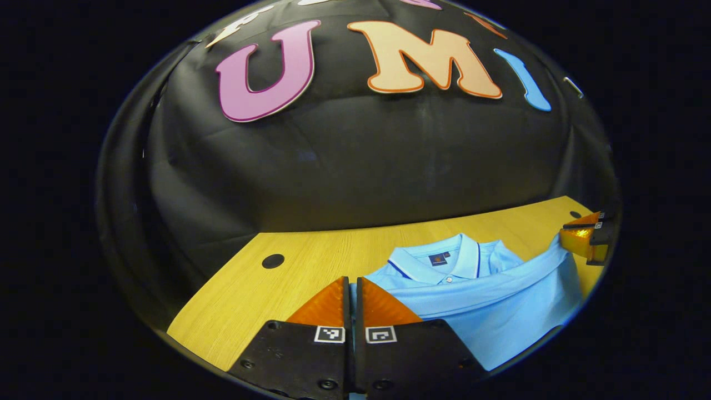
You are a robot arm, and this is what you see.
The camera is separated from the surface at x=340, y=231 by 43.8 cm.
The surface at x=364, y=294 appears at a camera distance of 11.0 cm.
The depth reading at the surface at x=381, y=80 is 26.7 cm.
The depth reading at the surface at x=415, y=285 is 22.5 cm.
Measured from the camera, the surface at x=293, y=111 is 31.0 cm away.
